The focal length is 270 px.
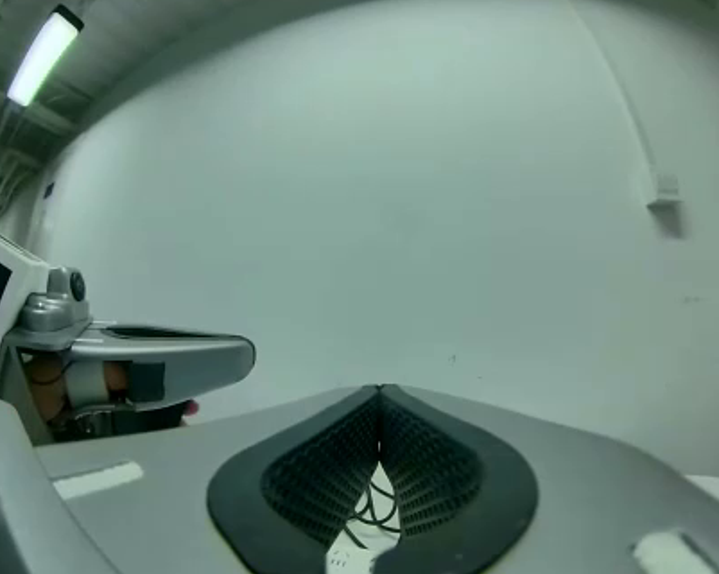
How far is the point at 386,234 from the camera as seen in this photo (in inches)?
23.52

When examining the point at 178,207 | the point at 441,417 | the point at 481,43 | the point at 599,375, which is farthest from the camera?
the point at 178,207

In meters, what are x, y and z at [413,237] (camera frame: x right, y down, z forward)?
(0.118, -0.108, 0.578)

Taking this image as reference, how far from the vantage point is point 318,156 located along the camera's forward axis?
0.669 m

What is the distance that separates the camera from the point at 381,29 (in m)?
0.656

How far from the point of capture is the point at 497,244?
20.61 inches

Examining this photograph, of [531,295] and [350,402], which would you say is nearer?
[350,402]

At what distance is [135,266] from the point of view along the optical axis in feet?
2.866

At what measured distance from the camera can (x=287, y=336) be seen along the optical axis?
65.1 centimetres

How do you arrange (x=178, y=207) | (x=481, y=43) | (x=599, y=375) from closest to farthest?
(x=599, y=375)
(x=481, y=43)
(x=178, y=207)

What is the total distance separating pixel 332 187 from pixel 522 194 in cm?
45.4

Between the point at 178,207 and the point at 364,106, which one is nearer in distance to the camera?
the point at 364,106

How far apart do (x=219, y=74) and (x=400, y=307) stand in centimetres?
117.0

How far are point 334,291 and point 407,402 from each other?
535 millimetres

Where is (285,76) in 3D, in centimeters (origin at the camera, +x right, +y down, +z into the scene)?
(-26.4, -70.3, 74.3)

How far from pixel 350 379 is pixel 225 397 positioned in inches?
14.80

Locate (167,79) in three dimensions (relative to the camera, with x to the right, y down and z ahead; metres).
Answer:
(-1.021, -1.025, 1.001)

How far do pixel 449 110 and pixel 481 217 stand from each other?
11.91 inches

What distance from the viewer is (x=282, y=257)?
0.673 metres

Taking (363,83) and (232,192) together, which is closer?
(363,83)

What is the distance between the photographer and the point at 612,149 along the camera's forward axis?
44.2cm

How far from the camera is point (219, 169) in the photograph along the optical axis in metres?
0.778

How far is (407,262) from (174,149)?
1.007 m
